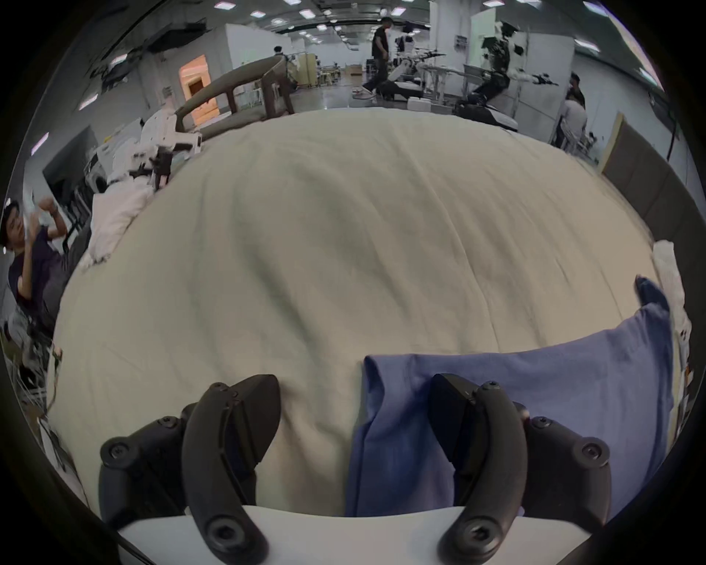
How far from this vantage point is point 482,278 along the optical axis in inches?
5.03

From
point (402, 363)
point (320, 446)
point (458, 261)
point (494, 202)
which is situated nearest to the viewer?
point (320, 446)

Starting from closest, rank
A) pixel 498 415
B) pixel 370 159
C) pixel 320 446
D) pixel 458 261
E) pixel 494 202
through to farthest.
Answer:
pixel 498 415, pixel 320 446, pixel 458 261, pixel 494 202, pixel 370 159

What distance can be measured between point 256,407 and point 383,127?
1.384ft

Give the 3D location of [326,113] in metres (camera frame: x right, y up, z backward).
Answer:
(-0.069, 0.427, -0.410)

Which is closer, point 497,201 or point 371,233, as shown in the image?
point 371,233

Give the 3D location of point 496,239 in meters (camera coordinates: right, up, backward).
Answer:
(0.120, 0.037, -0.147)

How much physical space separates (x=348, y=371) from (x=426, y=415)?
0.161ft

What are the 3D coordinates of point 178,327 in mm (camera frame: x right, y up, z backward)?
(-133, -34, -120)

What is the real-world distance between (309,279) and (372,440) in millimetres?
103

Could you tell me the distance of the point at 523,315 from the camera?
11.1cm

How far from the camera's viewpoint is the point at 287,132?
0.331 m

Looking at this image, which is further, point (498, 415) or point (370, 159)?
point (370, 159)

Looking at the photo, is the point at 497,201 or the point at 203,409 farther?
the point at 497,201

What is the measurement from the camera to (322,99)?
2934 mm

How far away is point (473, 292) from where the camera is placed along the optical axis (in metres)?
0.123

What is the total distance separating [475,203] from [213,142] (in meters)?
0.675

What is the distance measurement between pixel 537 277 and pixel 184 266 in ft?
1.003

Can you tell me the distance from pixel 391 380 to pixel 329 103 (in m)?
4.129

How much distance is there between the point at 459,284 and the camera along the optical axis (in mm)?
126

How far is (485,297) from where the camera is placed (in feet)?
0.393

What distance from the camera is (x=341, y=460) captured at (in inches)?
3.07

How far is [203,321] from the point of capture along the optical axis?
122mm
